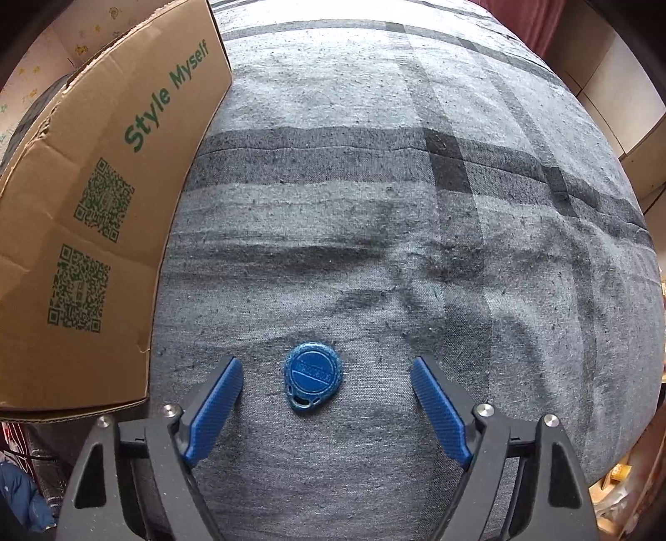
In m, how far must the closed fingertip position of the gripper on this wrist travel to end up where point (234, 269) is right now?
0.070

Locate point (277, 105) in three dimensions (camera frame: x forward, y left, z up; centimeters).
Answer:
(16.2, 4.0, 14.4)

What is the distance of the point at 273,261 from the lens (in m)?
0.131

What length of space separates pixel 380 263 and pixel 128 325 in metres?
0.138

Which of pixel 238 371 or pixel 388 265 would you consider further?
pixel 388 265

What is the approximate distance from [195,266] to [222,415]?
8.5cm

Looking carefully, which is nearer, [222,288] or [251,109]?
[222,288]

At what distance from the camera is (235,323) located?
0.124 metres

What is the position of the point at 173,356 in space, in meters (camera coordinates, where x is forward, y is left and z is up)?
(0.119, 0.085, -0.037)

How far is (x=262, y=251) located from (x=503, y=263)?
138mm

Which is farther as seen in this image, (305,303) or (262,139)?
(262,139)

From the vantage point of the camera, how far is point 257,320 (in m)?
0.125

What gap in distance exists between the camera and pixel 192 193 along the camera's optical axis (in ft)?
0.473

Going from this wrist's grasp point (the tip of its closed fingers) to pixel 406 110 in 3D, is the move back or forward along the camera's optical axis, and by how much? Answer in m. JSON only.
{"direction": "forward", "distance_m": 0.026}

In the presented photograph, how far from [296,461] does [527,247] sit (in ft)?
0.593

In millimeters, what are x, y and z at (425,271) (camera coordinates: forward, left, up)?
(127, -51, 9)

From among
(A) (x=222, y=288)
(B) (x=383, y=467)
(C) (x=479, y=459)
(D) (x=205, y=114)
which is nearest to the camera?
(C) (x=479, y=459)

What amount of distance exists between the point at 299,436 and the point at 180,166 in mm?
179

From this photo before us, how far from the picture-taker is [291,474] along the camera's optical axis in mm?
102

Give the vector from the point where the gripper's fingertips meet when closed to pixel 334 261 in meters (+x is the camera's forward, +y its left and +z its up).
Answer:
(0.001, -0.002, 0.050)

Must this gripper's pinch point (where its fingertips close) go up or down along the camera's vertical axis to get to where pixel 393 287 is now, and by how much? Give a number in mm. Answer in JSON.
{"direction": "up", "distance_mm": 37}

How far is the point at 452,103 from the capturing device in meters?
0.158

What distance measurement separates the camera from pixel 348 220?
13.5cm

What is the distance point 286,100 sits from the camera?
16.5 cm

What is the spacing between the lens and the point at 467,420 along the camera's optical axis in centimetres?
6.6

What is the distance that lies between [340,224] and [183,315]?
0.100 meters

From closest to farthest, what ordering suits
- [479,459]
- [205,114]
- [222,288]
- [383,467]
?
[479,459], [383,467], [222,288], [205,114]
